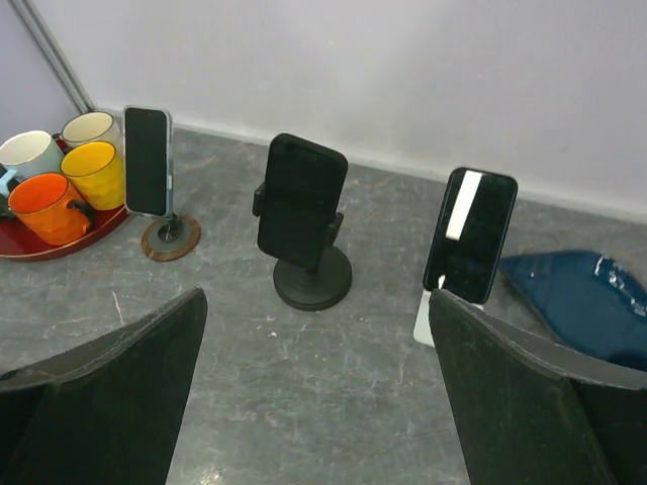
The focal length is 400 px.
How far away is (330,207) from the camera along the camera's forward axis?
0.383 m

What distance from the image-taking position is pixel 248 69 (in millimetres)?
688

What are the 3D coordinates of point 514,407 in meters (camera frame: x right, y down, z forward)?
(0.042, 0.035, 0.085)

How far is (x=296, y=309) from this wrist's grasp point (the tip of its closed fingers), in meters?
0.399

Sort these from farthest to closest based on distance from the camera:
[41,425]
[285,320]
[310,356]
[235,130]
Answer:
[235,130] → [285,320] → [310,356] → [41,425]

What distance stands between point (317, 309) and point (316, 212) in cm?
18.7

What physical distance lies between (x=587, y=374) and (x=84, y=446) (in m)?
0.094

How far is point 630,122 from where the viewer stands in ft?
1.738

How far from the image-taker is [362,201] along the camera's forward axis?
2.152 ft

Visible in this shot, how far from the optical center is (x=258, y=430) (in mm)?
448

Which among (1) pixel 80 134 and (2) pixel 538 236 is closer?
(2) pixel 538 236

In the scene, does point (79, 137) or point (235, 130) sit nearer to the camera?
point (79, 137)

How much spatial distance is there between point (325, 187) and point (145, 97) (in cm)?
65.3

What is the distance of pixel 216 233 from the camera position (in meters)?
0.633

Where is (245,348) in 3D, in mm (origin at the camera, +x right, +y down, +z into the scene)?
(-99, 135, 510)

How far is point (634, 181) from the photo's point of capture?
58.9 centimetres

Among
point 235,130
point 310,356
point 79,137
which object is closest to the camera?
point 310,356

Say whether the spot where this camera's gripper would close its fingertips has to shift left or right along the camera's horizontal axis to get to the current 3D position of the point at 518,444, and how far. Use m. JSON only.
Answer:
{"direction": "right", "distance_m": 0.044}

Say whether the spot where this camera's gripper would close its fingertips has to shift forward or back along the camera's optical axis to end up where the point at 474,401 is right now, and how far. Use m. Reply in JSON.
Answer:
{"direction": "back", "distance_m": 0.043}

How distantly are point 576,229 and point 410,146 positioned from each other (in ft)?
0.954

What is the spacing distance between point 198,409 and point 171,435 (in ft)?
1.282

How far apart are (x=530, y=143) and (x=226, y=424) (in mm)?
584

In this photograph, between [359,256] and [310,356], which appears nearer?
[310,356]

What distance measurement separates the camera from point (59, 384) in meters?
0.068

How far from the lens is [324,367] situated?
489 mm

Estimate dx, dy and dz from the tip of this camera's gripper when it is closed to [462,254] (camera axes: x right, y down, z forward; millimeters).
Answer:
(162, -9, 300)

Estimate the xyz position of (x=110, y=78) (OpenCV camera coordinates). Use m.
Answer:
(-0.447, -0.350, 0.829)
